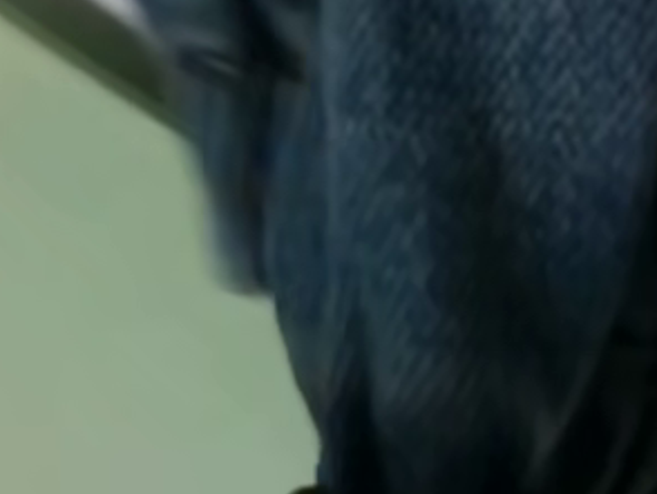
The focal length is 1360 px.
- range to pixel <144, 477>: 26cm.
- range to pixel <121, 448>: 26cm.
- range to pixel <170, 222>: 25cm.
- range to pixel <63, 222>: 25cm.
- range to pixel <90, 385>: 26cm.
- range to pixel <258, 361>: 24cm.
